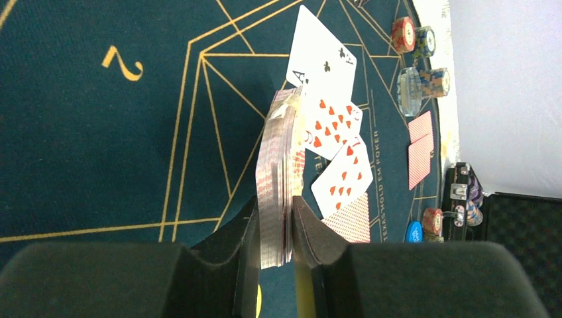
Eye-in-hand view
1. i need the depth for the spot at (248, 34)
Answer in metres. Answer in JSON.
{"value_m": 0.181}
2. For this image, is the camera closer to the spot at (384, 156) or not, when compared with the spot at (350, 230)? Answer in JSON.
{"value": false}
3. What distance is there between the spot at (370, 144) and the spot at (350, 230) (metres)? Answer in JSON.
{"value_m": 0.094}
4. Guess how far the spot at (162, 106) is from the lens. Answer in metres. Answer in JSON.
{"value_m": 0.143}
